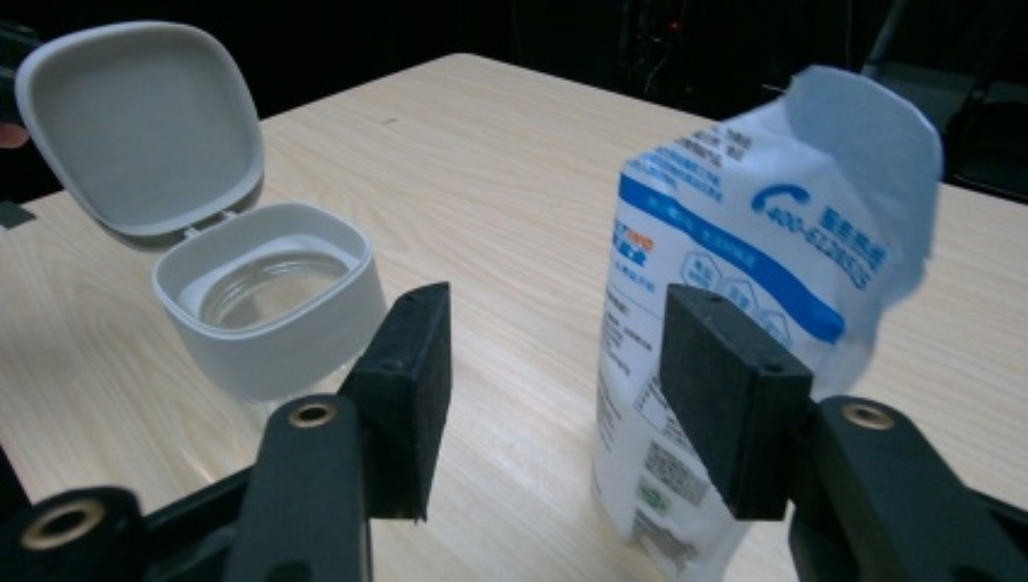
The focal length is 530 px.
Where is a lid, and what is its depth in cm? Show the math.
Pixel: (136, 107)
Opposite edges: (55, 171), (241, 77)
Span in the image = √((241 − 55)² + (171 − 77)²) = 208 px
Real span ≈ 7.4 cm
Distance from the camera = focal length × real span / span in the image = 530 × 7.4 / 208 = 18.9 cm
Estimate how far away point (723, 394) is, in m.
0.078
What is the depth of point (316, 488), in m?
0.055
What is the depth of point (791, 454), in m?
0.071
